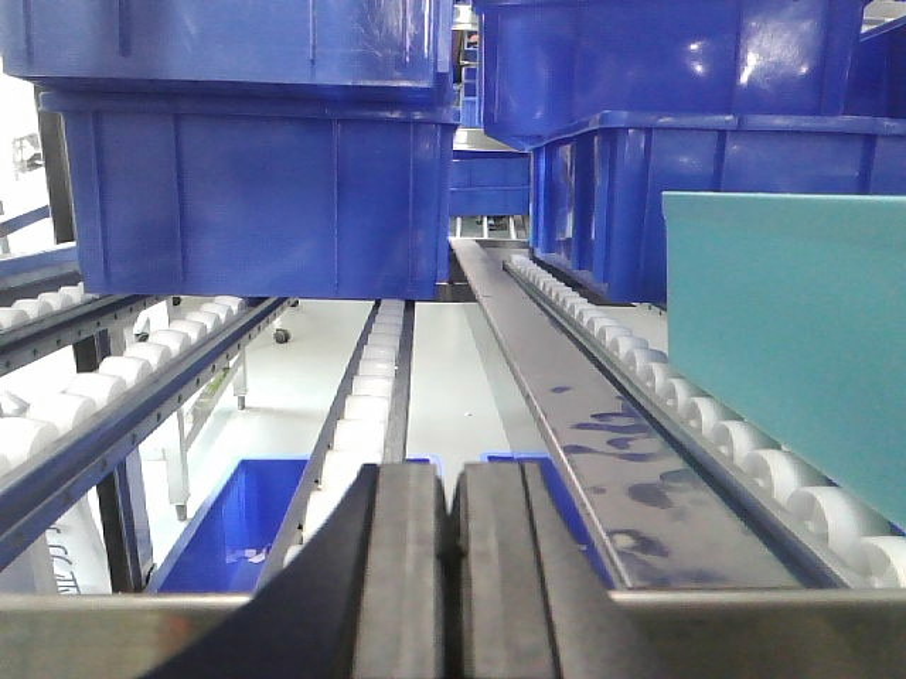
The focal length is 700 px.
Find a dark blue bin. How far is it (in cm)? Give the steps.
Location: (205, 194)
Endpoints: (73, 192), (448, 201)
Size in pixels = √((448 - 73)² + (201 - 192)²) = 375 px
Actual size ≈ 31.6 cm
Depth = focal length × actual size / size in pixels = 700 × 31.6 / 375 = 59.0 cm
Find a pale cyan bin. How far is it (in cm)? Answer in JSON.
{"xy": [787, 283], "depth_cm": 30.9}
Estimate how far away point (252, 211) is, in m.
0.604
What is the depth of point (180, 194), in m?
0.600
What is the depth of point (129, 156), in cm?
59.1
